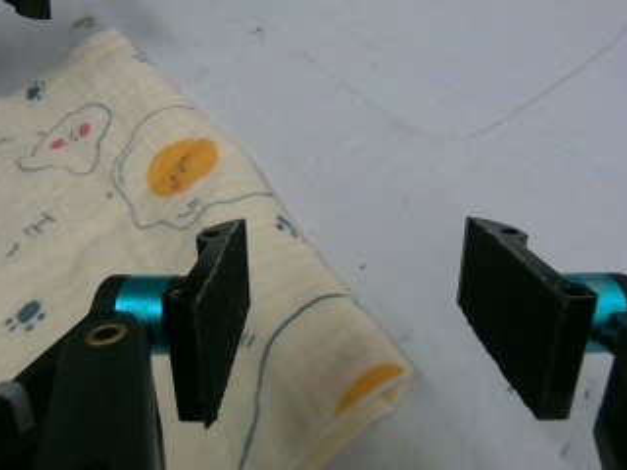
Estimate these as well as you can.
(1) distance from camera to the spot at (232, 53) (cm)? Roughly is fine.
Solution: The camera is 27 cm from the spot at (232, 53).
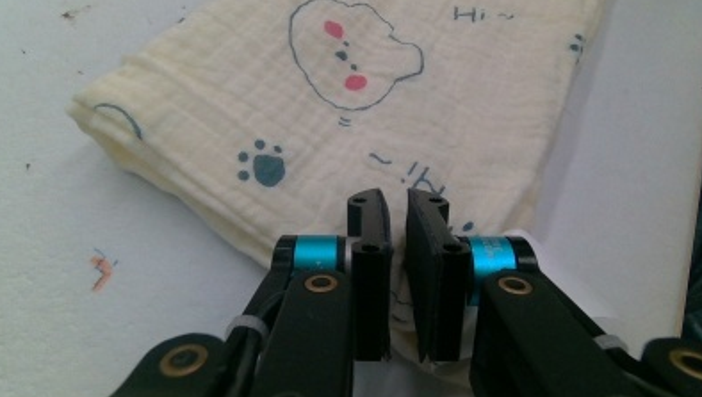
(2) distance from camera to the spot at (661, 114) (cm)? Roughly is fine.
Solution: The camera is 14 cm from the spot at (661, 114).
